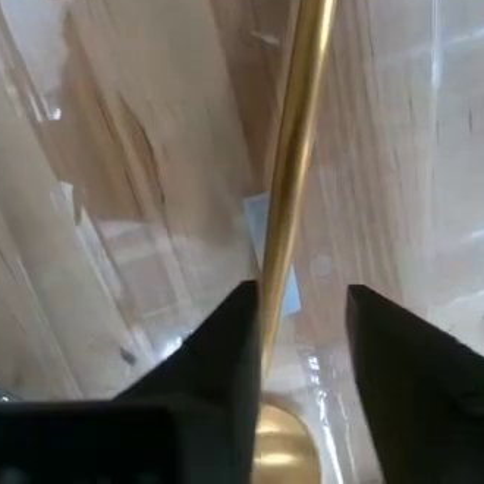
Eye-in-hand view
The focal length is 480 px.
<question>How far back from the lens is the gold spoon @ (285, 448)?
A) 0.162 m
B) 0.110 m</question>
<answer>A</answer>
<question>What lateral and vertical jog brings the TCP onto the line toward the gold spoon @ (285, 448)?
A) left 0.006 m and up 0.075 m
B) left 0.006 m and down 0.075 m</question>
<answer>B</answer>
